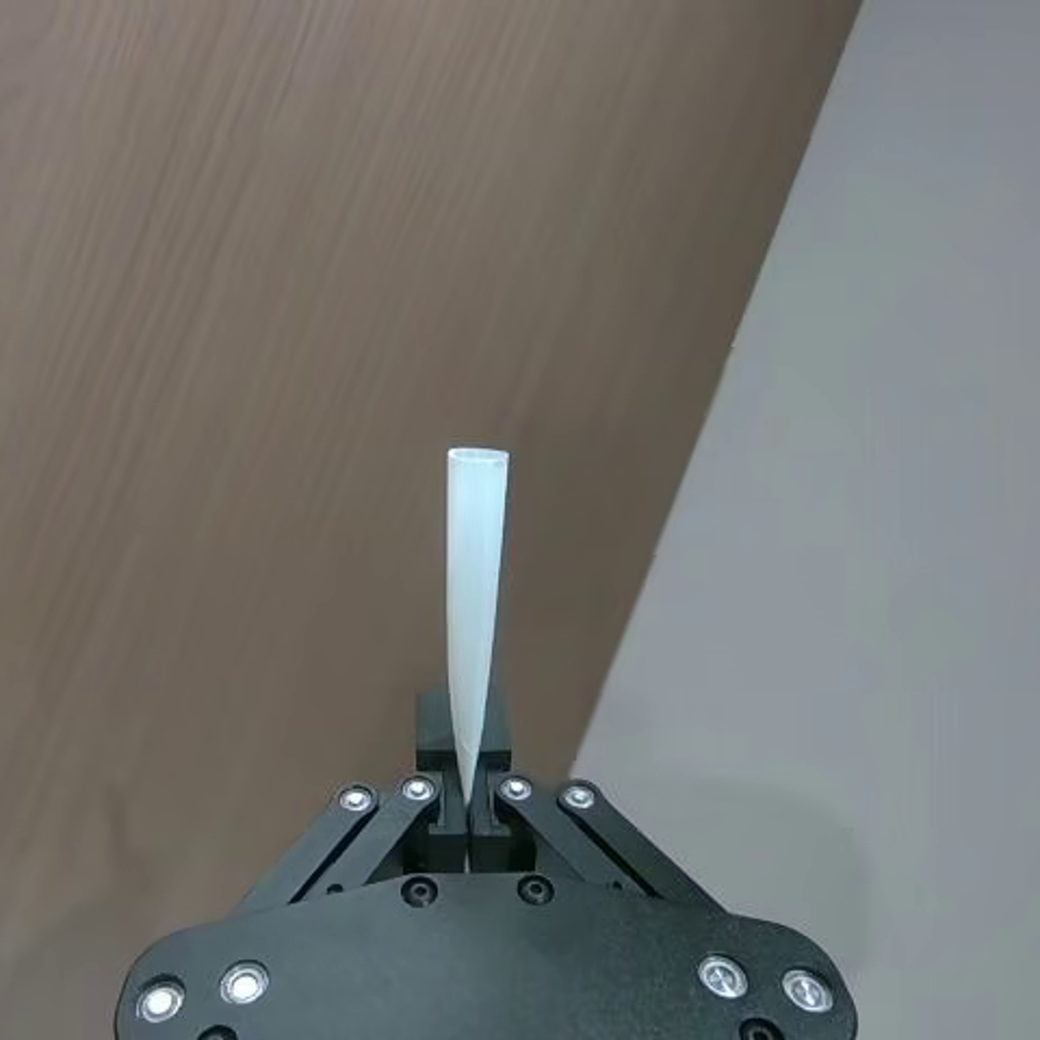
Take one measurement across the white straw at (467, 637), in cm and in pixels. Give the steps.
Actual size: about 6.1 cm
Endpoints: (460, 774), (479, 449)
Apparent size = sqrt((479 - 460)^2 + (774 - 449)^2) = 326 px
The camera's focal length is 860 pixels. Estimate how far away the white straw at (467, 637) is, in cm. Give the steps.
Depth = focal length * actual size / apparent size = 860 * 6.1 / 326 = 16.1 cm
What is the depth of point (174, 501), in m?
0.382
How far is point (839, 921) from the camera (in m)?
0.658
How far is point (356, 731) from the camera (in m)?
0.536
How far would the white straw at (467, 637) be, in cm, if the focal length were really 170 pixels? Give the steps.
Depth = focal length * actual size / apparent size = 170 * 6.1 / 326 = 3.2 cm
